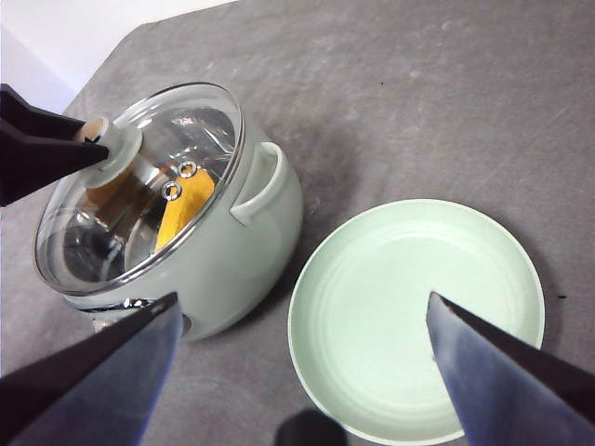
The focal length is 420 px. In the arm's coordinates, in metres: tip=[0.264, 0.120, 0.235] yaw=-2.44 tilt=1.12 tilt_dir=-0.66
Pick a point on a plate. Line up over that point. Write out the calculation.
Plate: at (418, 317)
Going straight down, the gripper lands: below the picture
Error right in the picture ~ 0.012 m
Error up in the picture ~ 0.096 m
Picture right, in the arm's axes = (cos(yaw), sin(yaw)) = (cos(-2.44), sin(-2.44)) = (-0.764, -0.645)
Picture up, in the arm's axes = (-sin(yaw), cos(yaw)) = (0.645, -0.764)
Move = error right * picture right + error up * picture up = 0.012 * (-0.764, -0.645) + 0.096 * (0.645, -0.764) = (0.053, -0.081) m
Goal = tip + move = (0.264, 0.120) + (0.053, -0.081) = (0.317, 0.039) m
Distance to move = sqrt(0.053**2 + (-0.081)**2) = 0.097 m
Lined up already (within 0.02 m)? 0.097 >= 0.02, so no
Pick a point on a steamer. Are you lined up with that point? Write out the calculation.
Steamer: at (252, 242)
Going straight down, the gripper lands: below the picture
Error right in the picture ~ -0.106 m
Error up in the picture ~ 0.154 m
Picture right, in the arm's axes = (cos(yaw), sin(yaw)) = (cos(-2.44), sin(-2.44)) = (-0.764, -0.645)
Picture up, in the arm's axes = (-sin(yaw), cos(yaw)) = (0.645, -0.764)
Move = error right * picture right + error up * picture up = -0.106 * (-0.764, -0.645) + 0.154 * (0.645, -0.764) = (0.180, -0.049) m
Goal = tip + move = (0.264, 0.120) + (0.180, -0.049) = (0.444, 0.071) m
Distance to move = sqrt(0.180**2 + (-0.049)**2) = 0.187 m
Lined up (within 0.02 m)? 0.187 >= 0.02, so no
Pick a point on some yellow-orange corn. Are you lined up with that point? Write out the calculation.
Yellow-orange corn: at (184, 209)
Going straight down, the gripper lands: below the picture
Error right in the picture ~ -0.186 m
Error up in the picture ~ 0.216 m
Picture right, in the arm's axes = (cos(yaw), sin(yaw)) = (cos(-2.44), sin(-2.44)) = (-0.764, -0.645)
Picture up, in the arm's axes = (-sin(yaw), cos(yaw)) = (0.645, -0.764)
Move = error right * picture right + error up * picture up = -0.186 * (-0.764, -0.645) + 0.216 * (0.645, -0.764) = (0.281, -0.045) m
Goal = tip + move = (0.264, 0.120) + (0.281, -0.045) = (0.545, 0.075) m
Distance to move = sqrt(0.281**2 + (-0.045)**2) = 0.285 m
Lined up (within 0.02 m)? 0.285 >= 0.02, so no
